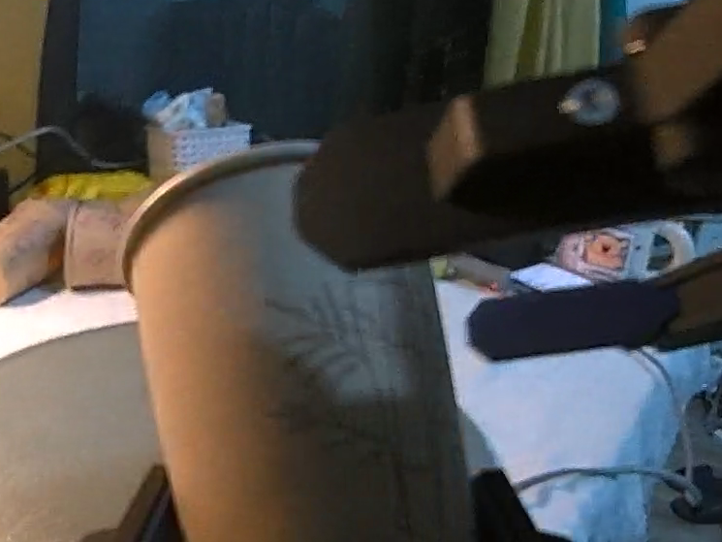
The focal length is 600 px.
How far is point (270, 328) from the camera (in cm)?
9.3
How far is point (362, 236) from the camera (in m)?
0.068
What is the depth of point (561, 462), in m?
0.295
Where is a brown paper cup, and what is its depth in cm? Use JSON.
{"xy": [302, 395], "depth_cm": 9.0}
